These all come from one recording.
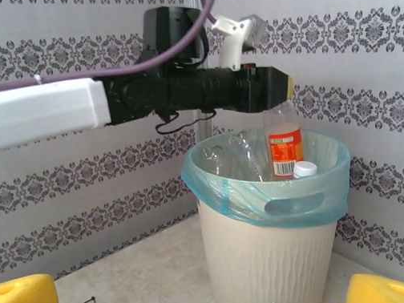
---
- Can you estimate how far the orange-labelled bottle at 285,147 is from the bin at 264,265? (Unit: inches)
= 7.3
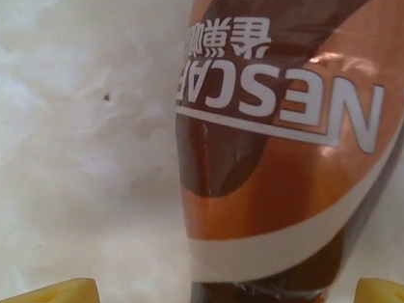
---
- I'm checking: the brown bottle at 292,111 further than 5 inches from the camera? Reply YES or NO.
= NO.
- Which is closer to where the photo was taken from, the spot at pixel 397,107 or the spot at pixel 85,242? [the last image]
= spot at pixel 397,107
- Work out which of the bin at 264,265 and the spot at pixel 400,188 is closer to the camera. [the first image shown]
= bin at 264,265
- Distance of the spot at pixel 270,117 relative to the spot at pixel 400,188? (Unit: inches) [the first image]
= 12.1
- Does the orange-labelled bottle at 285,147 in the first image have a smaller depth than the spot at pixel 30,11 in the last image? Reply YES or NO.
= NO.
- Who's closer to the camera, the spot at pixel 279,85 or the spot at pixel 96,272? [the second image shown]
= spot at pixel 279,85
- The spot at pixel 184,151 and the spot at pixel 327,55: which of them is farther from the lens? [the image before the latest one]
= spot at pixel 184,151
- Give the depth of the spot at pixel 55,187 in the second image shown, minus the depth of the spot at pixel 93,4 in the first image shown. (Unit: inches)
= -22.0
